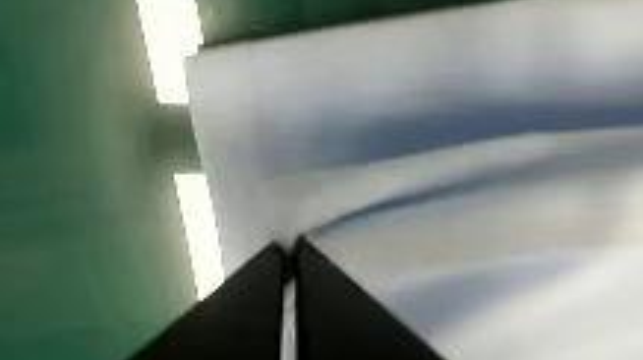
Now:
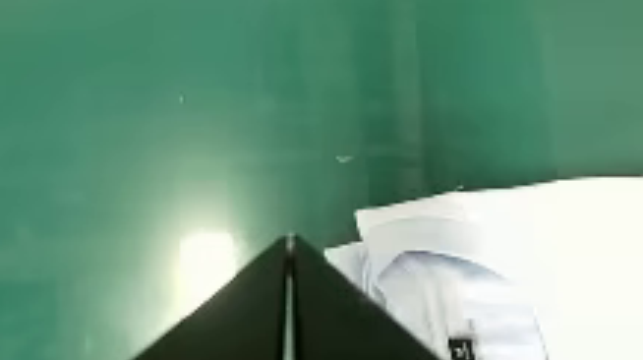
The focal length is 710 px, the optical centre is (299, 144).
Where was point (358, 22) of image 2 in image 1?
out of view
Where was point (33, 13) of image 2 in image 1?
out of view
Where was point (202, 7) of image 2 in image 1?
out of view
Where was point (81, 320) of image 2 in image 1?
out of view
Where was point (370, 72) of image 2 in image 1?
out of view
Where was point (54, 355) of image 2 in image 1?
out of view
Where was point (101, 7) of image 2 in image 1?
out of view
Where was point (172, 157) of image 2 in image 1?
out of view
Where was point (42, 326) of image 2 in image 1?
out of view
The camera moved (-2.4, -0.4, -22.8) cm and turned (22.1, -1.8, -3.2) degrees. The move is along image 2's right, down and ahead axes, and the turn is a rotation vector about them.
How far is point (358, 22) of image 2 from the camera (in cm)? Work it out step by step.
Match in image 1: out of view, so can't triangulate
Estimated depth ≈ 47.4 cm
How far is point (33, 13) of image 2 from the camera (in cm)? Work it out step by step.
Match in image 1: out of view, so can't triangulate
Estimated depth ≈ 48.0 cm
